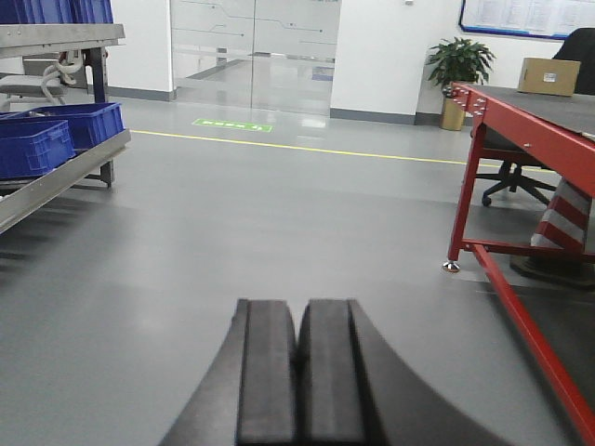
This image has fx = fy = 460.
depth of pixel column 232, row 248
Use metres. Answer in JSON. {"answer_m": 2.16}
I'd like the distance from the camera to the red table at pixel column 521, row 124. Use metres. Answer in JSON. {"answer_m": 1.57}
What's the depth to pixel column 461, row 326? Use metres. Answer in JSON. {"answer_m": 1.72}
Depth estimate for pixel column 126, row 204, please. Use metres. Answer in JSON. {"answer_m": 2.54}
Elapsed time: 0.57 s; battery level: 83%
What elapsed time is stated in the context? The stated elapsed time is 0.57 s.
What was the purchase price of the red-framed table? The photo cannot show that.
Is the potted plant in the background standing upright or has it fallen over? The potted plant is standing upright.
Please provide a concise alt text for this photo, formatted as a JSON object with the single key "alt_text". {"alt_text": "A wide grey floor in an indoor workspace, with blue bins on a metal rack to the left, a red-framed table to the right and a potted plant in the background."}
